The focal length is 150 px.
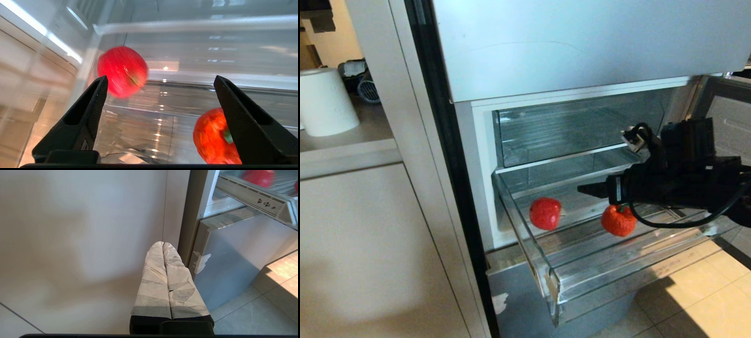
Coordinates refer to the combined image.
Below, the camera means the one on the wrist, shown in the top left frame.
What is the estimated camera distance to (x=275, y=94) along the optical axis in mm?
260

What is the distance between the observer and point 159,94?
0.313 meters

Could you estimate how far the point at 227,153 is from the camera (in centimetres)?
14.8

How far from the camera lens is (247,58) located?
24.6 cm

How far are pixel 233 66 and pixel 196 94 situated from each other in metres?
0.083

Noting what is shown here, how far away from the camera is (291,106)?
0.249m

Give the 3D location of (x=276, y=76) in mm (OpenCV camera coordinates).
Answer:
(199, -13, 231)

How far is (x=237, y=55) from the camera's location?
0.251 m

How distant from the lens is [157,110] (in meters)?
0.303

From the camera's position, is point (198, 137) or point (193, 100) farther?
point (193, 100)

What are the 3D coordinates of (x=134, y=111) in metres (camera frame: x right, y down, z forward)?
(-0.031, 0.056, 0.316)

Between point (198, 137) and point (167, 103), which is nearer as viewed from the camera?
point (198, 137)

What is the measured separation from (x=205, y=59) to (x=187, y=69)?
0.035 meters

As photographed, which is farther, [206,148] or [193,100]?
[193,100]

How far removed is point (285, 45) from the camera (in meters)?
0.237

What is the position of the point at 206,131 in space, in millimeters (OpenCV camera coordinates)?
(62, 51, 161)

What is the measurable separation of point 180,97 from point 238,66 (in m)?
0.116

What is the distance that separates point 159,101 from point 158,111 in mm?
22

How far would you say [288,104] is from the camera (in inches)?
9.89

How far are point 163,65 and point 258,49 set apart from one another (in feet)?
0.528

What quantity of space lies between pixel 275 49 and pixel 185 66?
143 millimetres
